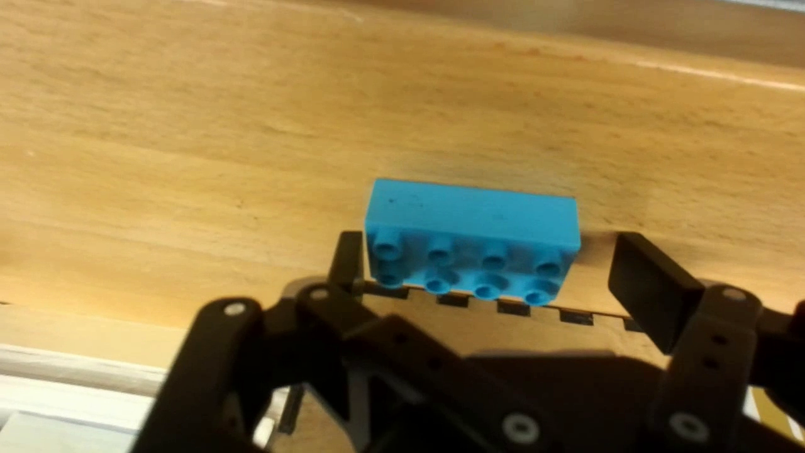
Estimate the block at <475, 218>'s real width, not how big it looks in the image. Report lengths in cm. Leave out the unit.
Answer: 3.5
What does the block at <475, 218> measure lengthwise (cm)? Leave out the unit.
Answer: 6.3
